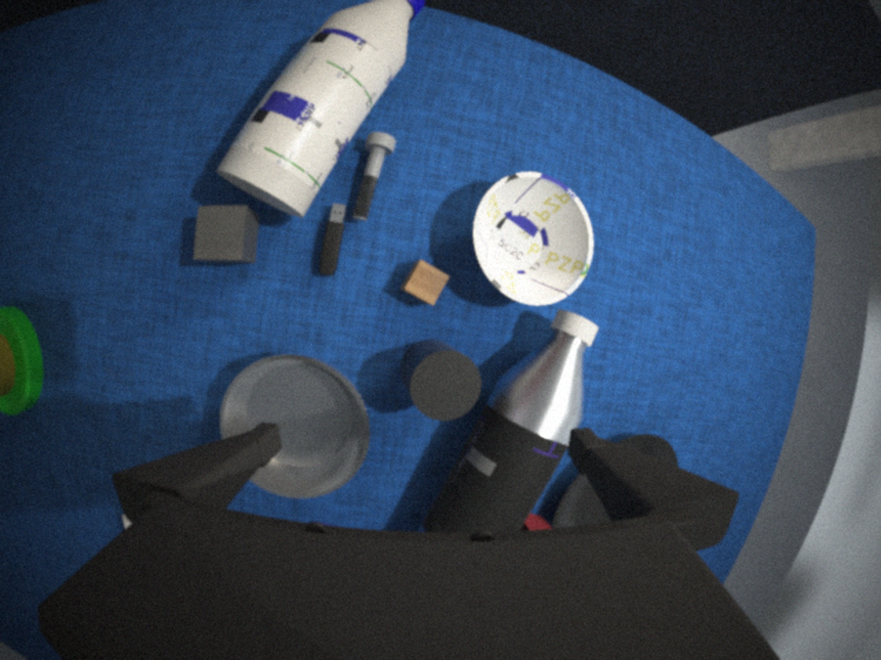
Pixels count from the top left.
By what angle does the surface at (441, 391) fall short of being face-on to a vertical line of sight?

0°

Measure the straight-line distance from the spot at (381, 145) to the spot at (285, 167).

69 mm

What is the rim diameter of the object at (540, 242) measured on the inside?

78 mm

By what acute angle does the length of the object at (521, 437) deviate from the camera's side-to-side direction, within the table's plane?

63°

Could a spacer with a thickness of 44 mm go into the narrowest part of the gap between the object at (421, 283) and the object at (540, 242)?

No

